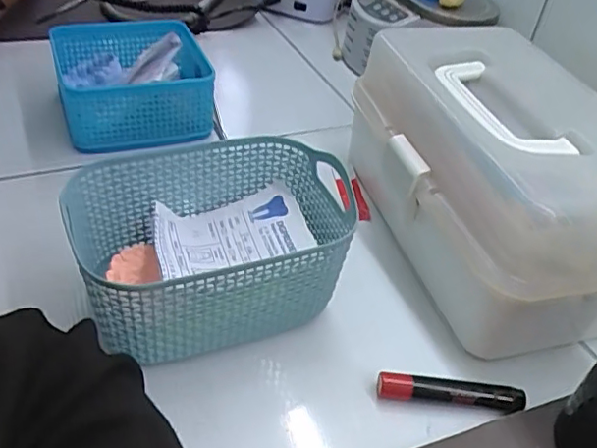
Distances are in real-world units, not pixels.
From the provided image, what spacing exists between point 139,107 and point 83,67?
0.119m

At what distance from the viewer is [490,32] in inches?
18.00

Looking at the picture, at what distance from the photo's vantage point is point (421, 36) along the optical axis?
476 mm

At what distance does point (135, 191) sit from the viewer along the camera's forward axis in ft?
1.300

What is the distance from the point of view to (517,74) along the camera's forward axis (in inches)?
18.03

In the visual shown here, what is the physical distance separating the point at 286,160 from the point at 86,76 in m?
0.259

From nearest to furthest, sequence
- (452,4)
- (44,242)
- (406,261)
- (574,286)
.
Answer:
(574,286)
(44,242)
(406,261)
(452,4)

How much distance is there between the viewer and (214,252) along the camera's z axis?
40.3 cm

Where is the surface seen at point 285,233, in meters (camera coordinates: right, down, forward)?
(-0.009, 0.007, 0.412)

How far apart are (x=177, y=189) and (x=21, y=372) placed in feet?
0.635

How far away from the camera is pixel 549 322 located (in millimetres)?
377

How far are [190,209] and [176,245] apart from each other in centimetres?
4.2

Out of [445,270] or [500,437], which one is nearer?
[500,437]

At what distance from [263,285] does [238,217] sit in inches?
3.91

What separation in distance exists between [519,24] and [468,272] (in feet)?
1.213

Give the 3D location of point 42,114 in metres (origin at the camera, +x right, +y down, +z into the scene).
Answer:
(-0.235, -0.101, 0.546)

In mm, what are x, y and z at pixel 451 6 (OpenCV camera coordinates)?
(164, -233, 630)

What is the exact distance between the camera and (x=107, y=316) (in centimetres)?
32.3

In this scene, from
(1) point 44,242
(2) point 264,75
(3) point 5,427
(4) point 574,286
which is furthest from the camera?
(2) point 264,75

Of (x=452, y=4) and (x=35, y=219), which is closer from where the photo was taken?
(x=35, y=219)

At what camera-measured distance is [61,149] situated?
537 millimetres

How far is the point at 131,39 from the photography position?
1.938 feet

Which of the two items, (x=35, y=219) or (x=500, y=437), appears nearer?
(x=500, y=437)
